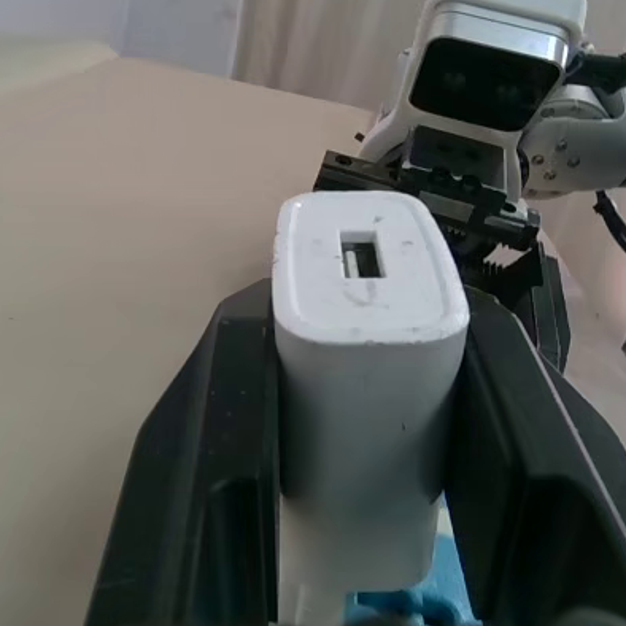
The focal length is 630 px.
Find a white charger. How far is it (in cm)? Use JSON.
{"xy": [366, 380], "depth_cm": 6.8}
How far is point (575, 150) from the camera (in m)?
0.272
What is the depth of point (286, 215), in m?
0.089
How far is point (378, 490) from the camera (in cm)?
7.6
